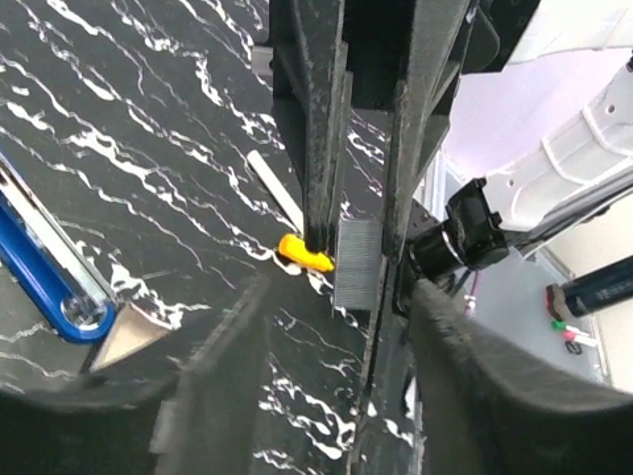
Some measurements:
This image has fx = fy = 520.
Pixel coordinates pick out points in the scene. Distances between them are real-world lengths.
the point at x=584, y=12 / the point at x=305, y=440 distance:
36.6 cm
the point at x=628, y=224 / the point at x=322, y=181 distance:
113.3 cm
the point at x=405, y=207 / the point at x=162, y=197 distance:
34.4 cm
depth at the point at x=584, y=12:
28.6 cm
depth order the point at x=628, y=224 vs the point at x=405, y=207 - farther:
the point at x=628, y=224
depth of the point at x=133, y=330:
36.3 cm
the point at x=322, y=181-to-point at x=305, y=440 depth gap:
29.2 cm
